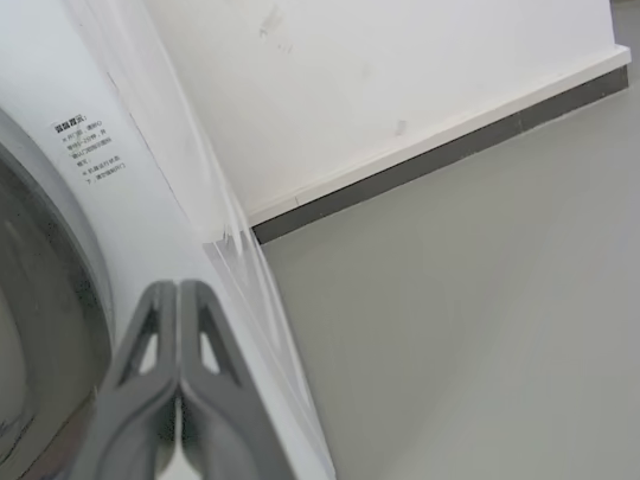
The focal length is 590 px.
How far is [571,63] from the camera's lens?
1.104m

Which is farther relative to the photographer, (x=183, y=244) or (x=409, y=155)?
(x=409, y=155)

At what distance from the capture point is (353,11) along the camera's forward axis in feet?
3.171

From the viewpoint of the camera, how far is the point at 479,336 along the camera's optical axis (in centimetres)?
81.6

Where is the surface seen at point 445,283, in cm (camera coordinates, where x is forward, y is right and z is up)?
(90.9, 17.2, -6.4)

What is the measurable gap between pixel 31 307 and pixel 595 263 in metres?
0.727

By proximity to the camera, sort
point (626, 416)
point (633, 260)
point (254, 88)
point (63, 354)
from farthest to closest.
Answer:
point (254, 88)
point (633, 260)
point (626, 416)
point (63, 354)

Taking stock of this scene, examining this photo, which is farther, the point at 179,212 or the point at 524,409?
the point at 524,409

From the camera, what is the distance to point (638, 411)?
677mm

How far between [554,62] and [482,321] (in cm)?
50.4

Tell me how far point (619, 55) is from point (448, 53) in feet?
0.953

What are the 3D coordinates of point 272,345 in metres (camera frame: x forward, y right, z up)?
(0.590, -0.048, -0.105)

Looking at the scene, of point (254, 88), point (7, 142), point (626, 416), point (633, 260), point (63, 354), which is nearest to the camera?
point (7, 142)

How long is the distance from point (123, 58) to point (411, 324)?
0.576 meters

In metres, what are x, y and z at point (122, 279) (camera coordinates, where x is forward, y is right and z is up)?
(0.421, -0.147, -0.029)

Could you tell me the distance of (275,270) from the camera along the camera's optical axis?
3.497 ft

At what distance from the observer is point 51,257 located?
13.43 inches

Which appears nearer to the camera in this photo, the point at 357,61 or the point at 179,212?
the point at 179,212

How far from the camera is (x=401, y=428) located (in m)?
0.733

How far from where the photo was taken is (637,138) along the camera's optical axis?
1.036 m

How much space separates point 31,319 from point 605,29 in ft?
3.418

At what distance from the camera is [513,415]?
71.1 cm

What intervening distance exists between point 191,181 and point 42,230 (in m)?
0.182
